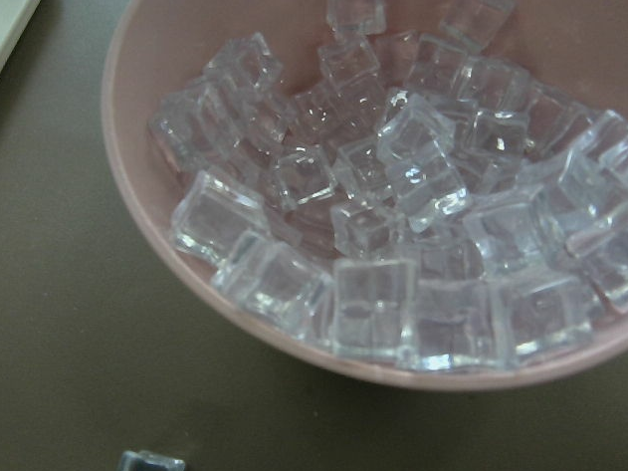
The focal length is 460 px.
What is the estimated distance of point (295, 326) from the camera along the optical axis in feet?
0.375

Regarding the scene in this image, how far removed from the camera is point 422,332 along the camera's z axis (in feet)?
0.377

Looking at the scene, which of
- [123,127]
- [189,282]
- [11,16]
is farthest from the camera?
[11,16]

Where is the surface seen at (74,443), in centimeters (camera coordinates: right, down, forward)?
(-9.4, 8.2, 18.1)

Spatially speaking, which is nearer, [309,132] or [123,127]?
[123,127]

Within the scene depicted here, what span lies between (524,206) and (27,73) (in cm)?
26.1

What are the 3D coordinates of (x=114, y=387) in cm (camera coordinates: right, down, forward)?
(-8.2, 6.3, 18.9)

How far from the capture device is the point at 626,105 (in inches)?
7.32

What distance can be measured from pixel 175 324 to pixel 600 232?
0.163m

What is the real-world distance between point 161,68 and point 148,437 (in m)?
0.139

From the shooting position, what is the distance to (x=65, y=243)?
21.4 cm

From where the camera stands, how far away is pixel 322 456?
0.179 metres

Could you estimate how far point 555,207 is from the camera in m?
0.157

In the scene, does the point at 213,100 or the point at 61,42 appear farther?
the point at 61,42

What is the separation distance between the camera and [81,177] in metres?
0.228

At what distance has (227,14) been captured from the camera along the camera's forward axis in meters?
0.180

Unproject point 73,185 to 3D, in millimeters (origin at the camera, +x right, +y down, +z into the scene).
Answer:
(-118, -24, 226)

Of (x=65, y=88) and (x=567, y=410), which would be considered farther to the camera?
(x=65, y=88)

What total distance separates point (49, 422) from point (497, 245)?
0.601 ft

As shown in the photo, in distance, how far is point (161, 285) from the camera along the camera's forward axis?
0.677 ft

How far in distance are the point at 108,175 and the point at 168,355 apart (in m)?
0.096

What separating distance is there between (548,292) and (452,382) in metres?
0.044

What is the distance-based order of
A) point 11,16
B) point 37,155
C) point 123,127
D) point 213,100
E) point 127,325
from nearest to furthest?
point 123,127 < point 213,100 < point 127,325 < point 37,155 < point 11,16
